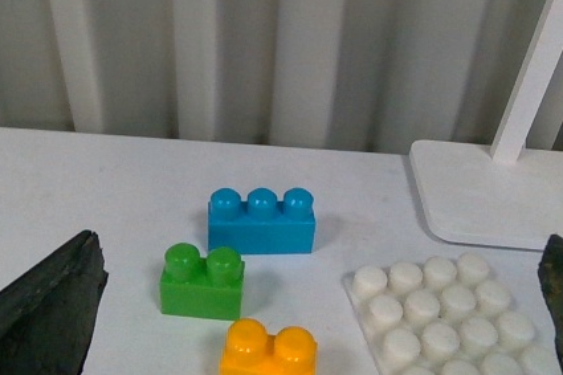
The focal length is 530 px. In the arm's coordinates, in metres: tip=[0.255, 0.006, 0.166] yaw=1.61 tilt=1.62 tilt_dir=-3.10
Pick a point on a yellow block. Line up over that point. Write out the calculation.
Yellow block: pixel (268, 363)
Spot straight below the gripper: below the image
Offset right in the image ≈ -0.002 m
Offset up in the image ≈ 0.167 m
Image right, in the arm's axes = (cos(yaw), sin(yaw)) = (cos(1.61), sin(1.61)) = (-0.039, 0.999)
Image up, in the arm's axes = (-sin(yaw), cos(yaw)) = (-0.999, -0.039)
Move = offset right × image right + offset up × image up = -0.002 × (-0.039, 0.999) + 0.167 × (-0.999, -0.039) = (-0.167, -0.009) m
Goal = tip + move = (0.255, 0.006) + (-0.167, -0.009) = (0.088, -0.003) m
Length of the move = √((-0.167)² + (-0.009)²) = 0.167 m
Lined up already (within 0.02 m)? 0.167 ≥ 0.02, so no
